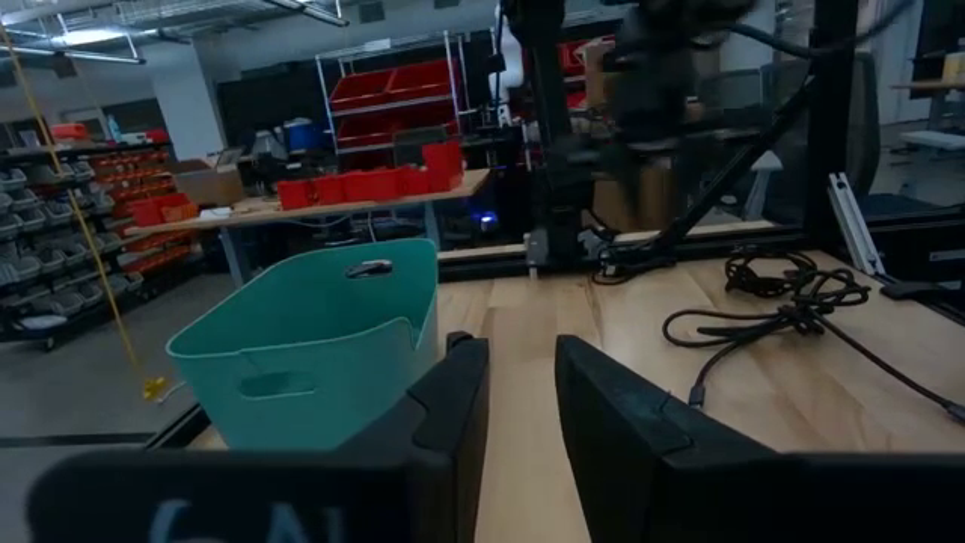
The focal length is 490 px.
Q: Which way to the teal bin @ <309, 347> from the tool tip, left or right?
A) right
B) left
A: B)
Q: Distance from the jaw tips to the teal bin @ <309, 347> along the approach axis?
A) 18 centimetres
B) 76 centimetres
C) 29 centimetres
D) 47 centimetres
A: A)
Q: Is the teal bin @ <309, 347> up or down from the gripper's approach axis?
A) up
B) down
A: B)
